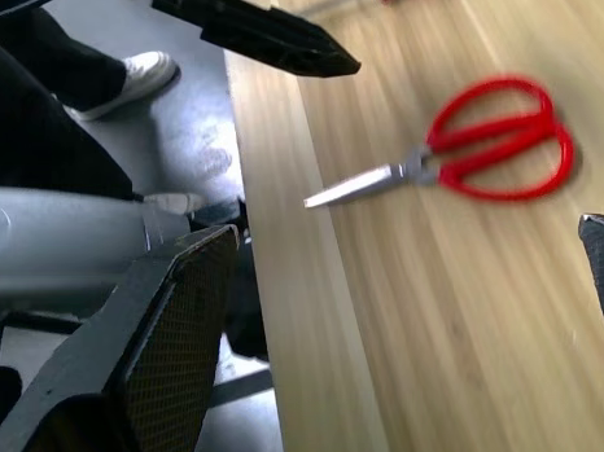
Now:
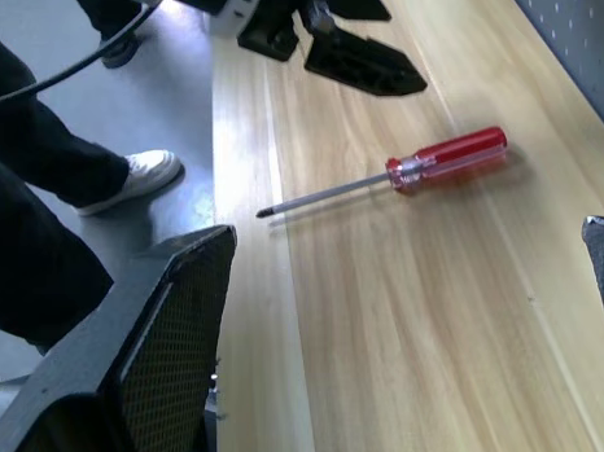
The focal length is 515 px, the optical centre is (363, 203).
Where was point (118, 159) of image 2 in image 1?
[114, 63]
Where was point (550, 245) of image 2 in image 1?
[515, 27]
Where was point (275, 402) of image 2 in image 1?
[289, 165]
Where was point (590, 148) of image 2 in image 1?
out of view
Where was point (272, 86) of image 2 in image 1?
out of view
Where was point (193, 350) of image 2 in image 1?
on the gripper
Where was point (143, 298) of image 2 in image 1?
on the gripper
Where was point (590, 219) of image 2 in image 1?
on the gripper
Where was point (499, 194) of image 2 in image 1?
out of view
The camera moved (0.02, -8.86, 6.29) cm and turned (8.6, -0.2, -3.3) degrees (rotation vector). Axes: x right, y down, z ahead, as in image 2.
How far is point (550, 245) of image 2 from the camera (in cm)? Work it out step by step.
Same point in image 1: (515, 27)
Lens distortion: small
Without the rotation = (515, 27) rotated by (-8.6, 0.2, 3.3) degrees = (519, 118)
Shift in y = 118 - 245 = -127 px
Pixels from centre = 118 - 203 = -85 px
Depth = (focal length * move down - pixels from centre * move ahead) / shift = (515 * (-8.86) - (-85) * 6.29) / (-127) = (-4562.9 - (-534.65)) / (-127) = -4028.25 / (-127) = 31.7 cm
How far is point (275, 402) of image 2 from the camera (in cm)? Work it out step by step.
Same point in image 1: (289, 165)
Lens distortion: small
Without the rotation = (289, 165) rotated by (-8.6, 0.2, 3.3) degrees = (291, 238)
Shift in y = 238 - 402 = -164 px
Pixels from centre = 238 - 203 = 35 px
Depth = (focal length * move down - pixels from centre * move ahead) / shift = (515 * (-8.86) - 35 * 6.29) / (-164) = (-4562.9 - 220.15) / (-164) = -4783.05 / (-164) = 29.2 cm
